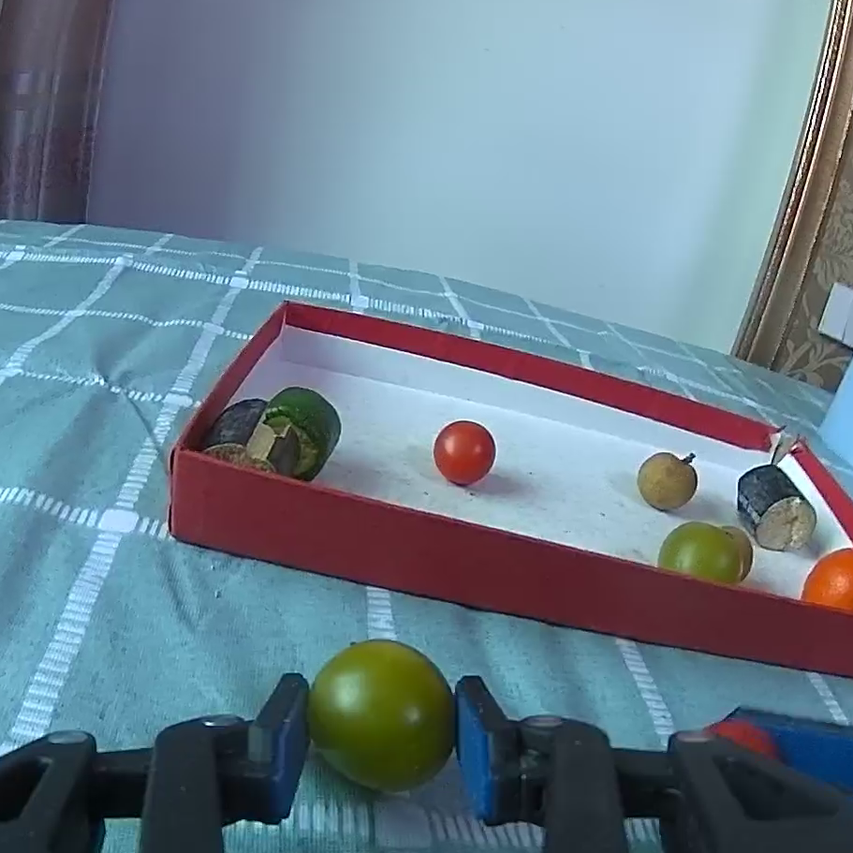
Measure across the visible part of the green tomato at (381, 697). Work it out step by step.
Real span ≈ 3.3 cm
Edge pixels: (381, 639), (381, 792)
Span in the image = 792 - 639 = 153 px
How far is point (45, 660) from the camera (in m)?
0.167
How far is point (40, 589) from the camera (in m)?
0.188
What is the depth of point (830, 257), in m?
0.882
